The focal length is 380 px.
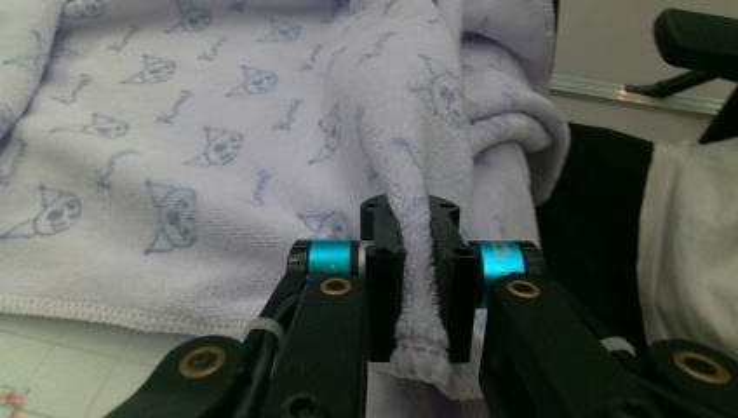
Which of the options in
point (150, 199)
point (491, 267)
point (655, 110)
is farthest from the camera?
point (655, 110)

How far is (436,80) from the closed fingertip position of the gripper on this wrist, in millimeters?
73

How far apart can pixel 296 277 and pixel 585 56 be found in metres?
1.44

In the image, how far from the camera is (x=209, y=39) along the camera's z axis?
0.24 m

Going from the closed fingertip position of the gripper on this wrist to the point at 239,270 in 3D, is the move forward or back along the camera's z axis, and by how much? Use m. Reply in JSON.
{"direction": "forward", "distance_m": 0.024}

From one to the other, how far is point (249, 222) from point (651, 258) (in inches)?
11.55

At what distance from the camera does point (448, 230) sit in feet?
0.29

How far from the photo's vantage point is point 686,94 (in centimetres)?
121.2

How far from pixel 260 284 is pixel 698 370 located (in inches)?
4.61

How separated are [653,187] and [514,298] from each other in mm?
324

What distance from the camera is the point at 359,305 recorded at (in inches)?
2.61

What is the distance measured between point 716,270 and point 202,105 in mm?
334

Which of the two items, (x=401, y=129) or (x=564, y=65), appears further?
(x=564, y=65)

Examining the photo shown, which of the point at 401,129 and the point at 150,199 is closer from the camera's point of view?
the point at 401,129

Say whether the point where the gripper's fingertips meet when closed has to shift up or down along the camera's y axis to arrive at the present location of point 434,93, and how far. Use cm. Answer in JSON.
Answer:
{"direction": "up", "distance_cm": 5.3}

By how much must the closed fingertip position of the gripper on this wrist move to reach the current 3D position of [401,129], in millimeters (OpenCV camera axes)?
(1, -34, 14)

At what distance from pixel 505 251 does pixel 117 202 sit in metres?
0.16

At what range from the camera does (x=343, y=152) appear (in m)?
0.16

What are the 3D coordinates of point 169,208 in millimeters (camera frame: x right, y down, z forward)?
(-83, 0, 156)

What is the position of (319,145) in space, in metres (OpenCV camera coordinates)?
(-0.023, -0.029, 0.174)

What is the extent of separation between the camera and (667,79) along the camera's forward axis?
3.893ft

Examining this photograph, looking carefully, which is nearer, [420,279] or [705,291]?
[420,279]

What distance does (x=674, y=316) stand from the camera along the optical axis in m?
0.25

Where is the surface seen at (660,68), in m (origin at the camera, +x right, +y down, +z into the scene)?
(0.918, -0.442, 1.182)

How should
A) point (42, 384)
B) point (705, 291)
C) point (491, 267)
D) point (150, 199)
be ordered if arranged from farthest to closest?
point (705, 291) > point (150, 199) > point (42, 384) > point (491, 267)

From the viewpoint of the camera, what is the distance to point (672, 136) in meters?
1.19

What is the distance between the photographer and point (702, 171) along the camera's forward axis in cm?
30.0
